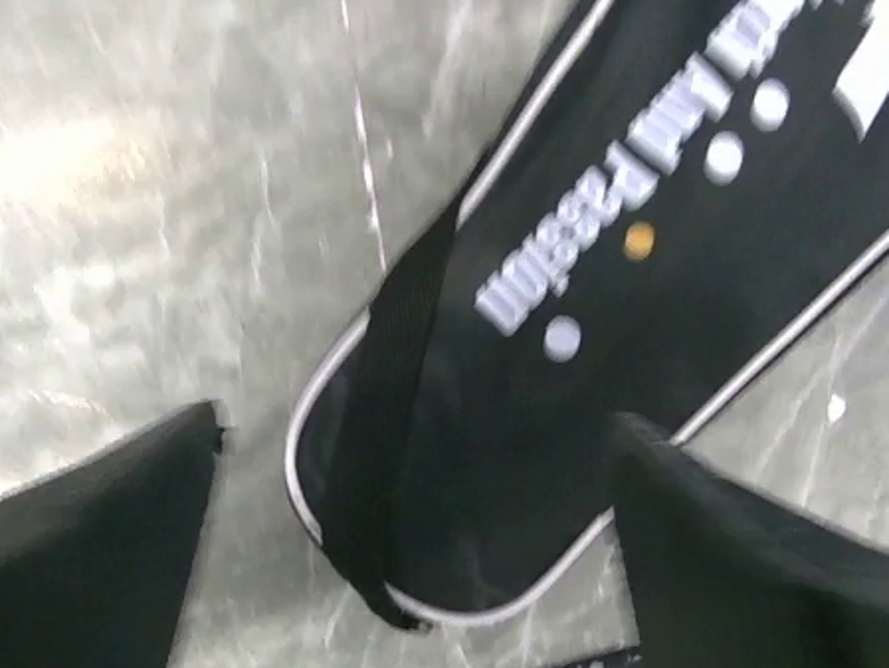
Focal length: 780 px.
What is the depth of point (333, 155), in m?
0.253
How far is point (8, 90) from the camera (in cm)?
22.8
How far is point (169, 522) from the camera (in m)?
0.122
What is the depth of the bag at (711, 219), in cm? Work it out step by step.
Actual size ≈ 13.1 cm
Edge pixels: (549, 48), (811, 324)
Apparent size = sqrt((811 - 549)^2 + (324 - 48)^2) = 381 px
Distance from the camera = focal length * actual size / apparent size = 780 * 13.1 / 381 = 26.8 cm
